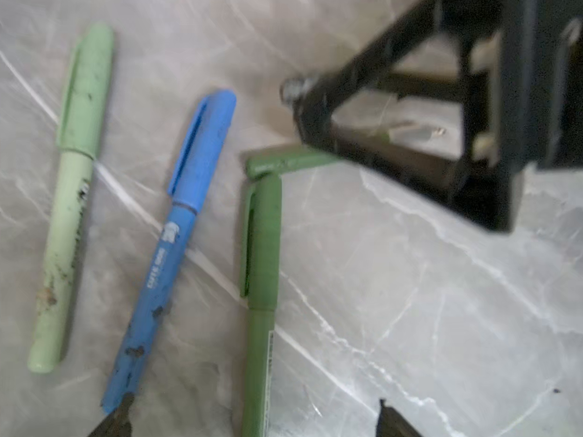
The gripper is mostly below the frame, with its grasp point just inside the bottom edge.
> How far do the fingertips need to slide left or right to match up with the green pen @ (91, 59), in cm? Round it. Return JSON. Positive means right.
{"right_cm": -7}
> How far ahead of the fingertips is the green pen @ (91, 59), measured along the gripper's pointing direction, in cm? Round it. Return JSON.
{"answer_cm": 9}
